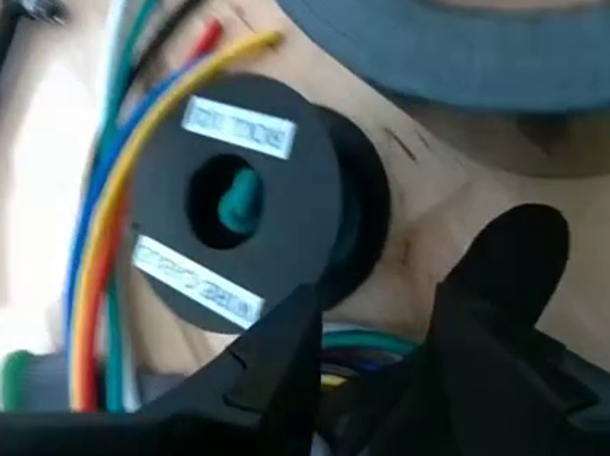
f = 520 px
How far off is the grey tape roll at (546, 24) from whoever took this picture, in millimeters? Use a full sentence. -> The range from the camera to the grey tape roll at (546, 24) is 60 mm.
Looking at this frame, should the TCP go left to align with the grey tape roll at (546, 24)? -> no
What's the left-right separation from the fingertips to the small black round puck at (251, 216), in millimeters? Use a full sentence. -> I need to move sideways to line up with the small black round puck at (251, 216), and the move is 32 mm left.
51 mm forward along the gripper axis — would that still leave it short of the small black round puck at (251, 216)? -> no
